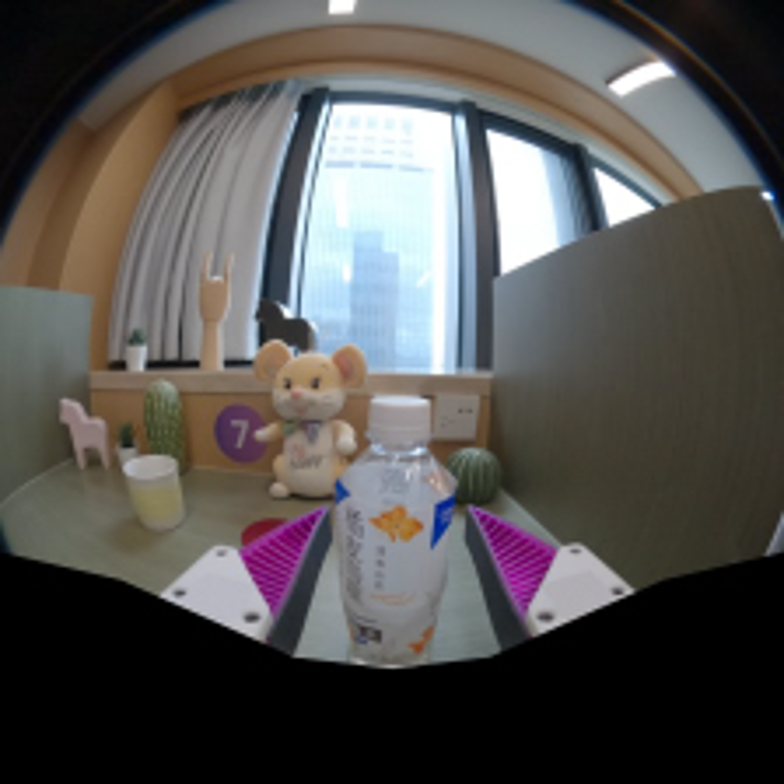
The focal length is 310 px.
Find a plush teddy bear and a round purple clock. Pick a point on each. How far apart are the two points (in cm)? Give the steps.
Plush teddy bear: pixel (309, 390), depth ≈ 45.4 cm
Round purple clock: pixel (236, 425), depth ≈ 54.2 cm
Gap across the image ≈ 19.3 cm
Depth gap = 54.2 − 45.4 = 8.8 cm
Distance = √(gap across the image² + depth gap²) = √(19.3² + 8.8²) = 21.2 cm
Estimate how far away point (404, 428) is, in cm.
14.1
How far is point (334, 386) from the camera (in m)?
0.475
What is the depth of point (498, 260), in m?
1.100
